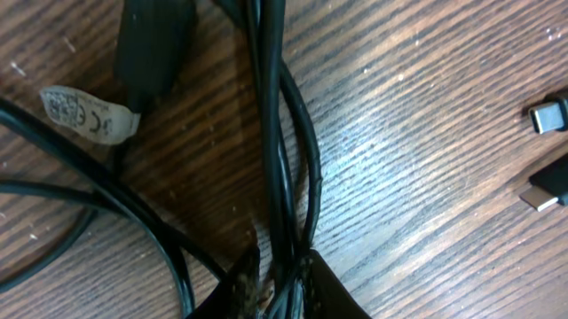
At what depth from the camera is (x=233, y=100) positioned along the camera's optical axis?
0.239 ft

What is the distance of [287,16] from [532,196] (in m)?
0.106

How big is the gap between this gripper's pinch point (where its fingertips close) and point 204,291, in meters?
0.030

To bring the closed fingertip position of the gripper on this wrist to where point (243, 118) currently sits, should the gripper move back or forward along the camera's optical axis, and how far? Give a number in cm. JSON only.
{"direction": "back", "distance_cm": 2.0}

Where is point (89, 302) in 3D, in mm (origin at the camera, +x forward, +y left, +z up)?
(95, 65, -48)

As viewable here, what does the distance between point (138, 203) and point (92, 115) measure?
27 millimetres

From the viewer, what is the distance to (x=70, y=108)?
0.067 meters

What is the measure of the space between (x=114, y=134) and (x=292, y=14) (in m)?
0.050

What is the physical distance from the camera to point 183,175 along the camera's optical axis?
80mm

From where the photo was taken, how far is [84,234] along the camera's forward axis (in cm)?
8.3

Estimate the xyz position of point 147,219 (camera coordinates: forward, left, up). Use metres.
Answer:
(0.082, 0.039, -0.017)

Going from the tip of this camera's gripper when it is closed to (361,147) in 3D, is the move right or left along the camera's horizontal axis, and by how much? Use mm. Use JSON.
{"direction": "right", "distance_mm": 23}

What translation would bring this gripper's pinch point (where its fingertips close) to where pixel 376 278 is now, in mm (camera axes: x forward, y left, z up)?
(15, -36, -12)

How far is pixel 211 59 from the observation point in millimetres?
68

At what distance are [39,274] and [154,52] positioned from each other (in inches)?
3.13

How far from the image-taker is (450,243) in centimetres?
10.8

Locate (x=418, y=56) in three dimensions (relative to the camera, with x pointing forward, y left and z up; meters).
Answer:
(0.075, -0.035, 0.027)

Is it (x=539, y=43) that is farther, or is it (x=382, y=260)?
(x=382, y=260)

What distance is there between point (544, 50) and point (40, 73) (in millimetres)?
128

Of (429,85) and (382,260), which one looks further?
(382,260)

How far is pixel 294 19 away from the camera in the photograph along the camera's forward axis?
67 millimetres

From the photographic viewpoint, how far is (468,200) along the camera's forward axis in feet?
0.327

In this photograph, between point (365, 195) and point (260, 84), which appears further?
point (365, 195)

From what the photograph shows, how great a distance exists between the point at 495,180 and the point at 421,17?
6.3 cm

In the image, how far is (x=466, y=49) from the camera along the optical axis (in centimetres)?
7.6
